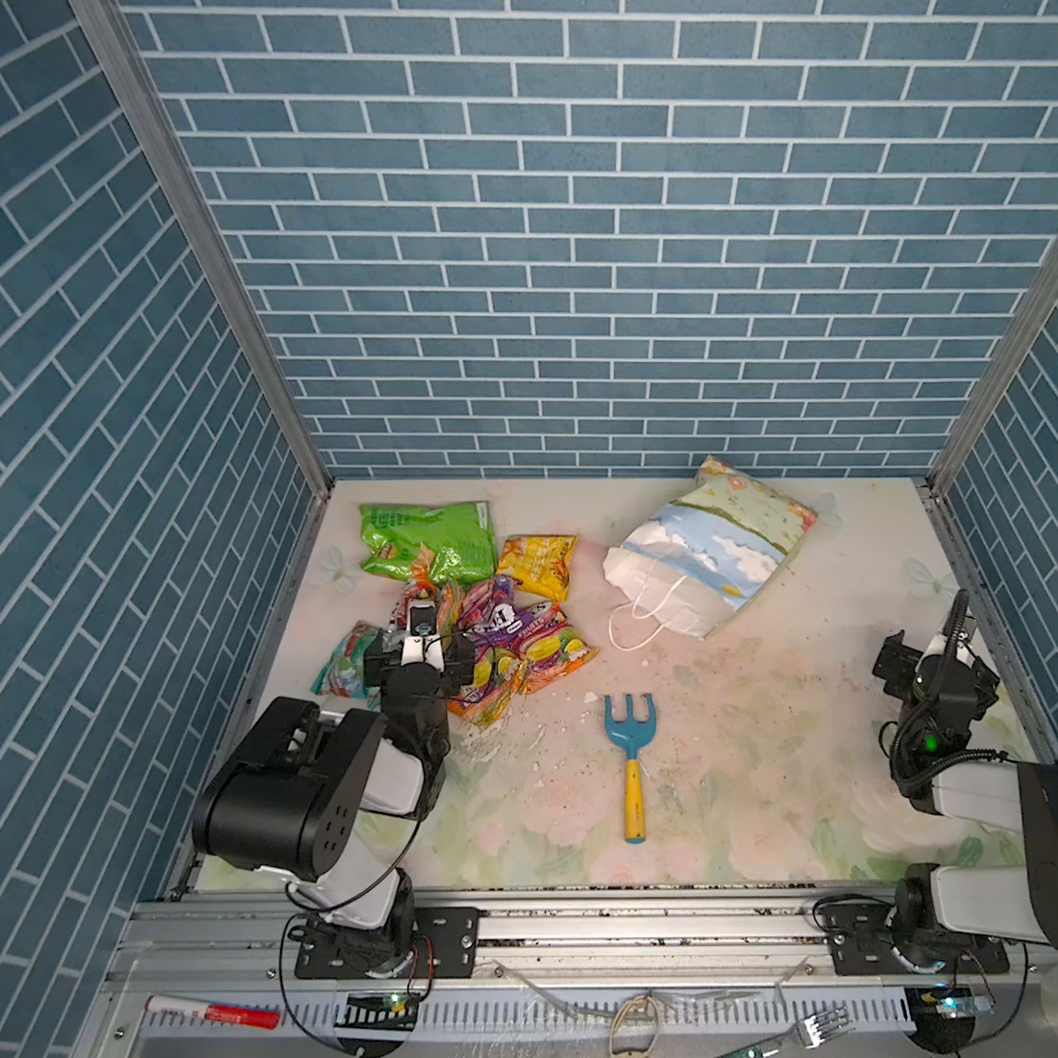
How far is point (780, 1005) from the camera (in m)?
0.714
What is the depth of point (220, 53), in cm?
76.5
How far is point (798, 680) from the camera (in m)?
0.977
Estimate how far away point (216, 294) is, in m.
0.960
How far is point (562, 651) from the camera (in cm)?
96.2
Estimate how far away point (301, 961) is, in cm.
73.8
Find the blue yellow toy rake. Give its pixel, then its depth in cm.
(632, 734), 89.6 cm
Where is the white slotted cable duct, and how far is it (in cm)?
(524, 1011), 71.4 cm
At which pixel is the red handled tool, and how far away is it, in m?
(229, 1016), 0.701 m
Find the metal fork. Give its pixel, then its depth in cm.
(821, 1028), 68.9 cm
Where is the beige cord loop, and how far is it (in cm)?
(643, 1053), 66.8 cm
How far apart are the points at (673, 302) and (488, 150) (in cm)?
33.2
